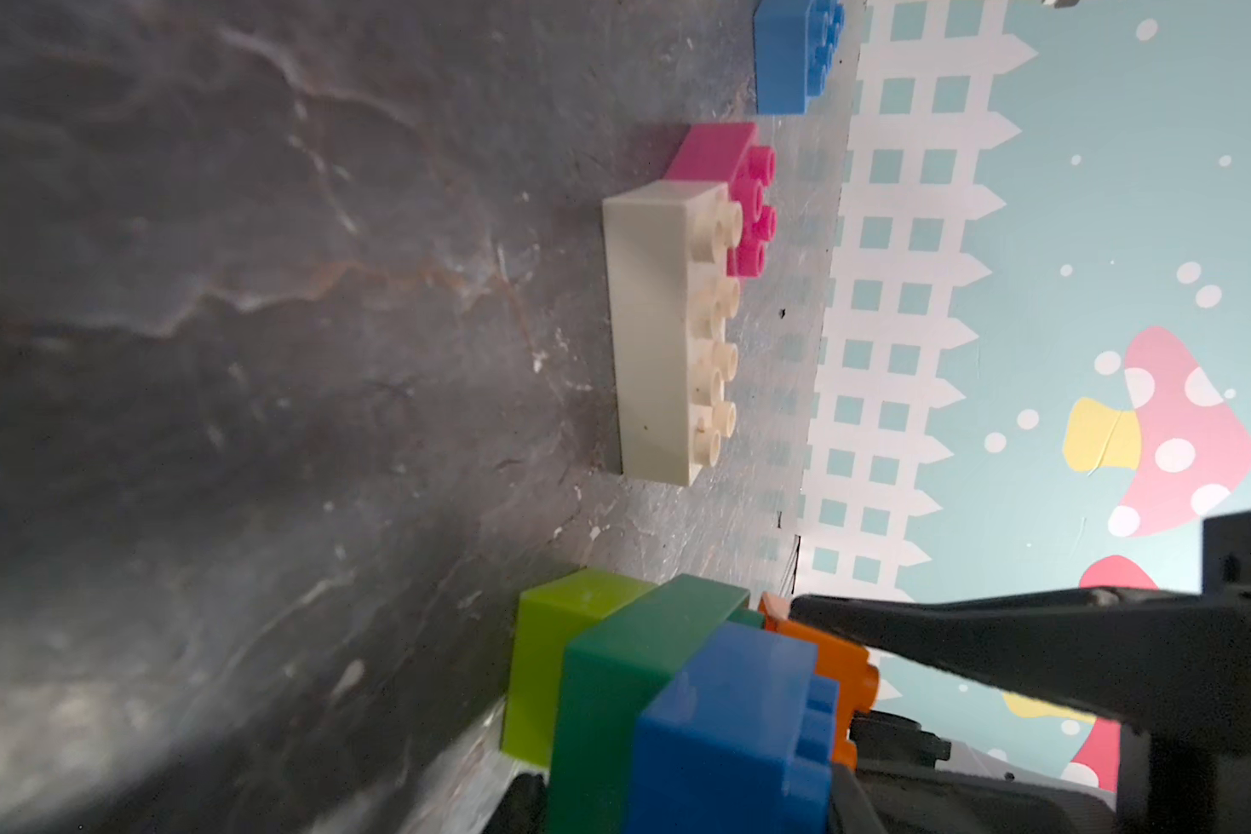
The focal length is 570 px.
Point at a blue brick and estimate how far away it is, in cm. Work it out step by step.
Pixel: (732, 738)
Endpoints: (628, 806), (823, 831)
Size in pixels = √((823 - 628)² + (831 - 806)²) = 197 px
Actual size ≈ 2.9 cm
Depth = focal length × actual size / size in pixels = 570 × 2.9 / 197 = 8.4 cm
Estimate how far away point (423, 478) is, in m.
0.083
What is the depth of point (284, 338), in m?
0.061
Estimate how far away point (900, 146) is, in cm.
57.9
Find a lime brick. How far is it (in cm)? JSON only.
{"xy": [562, 606], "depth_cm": 11.2}
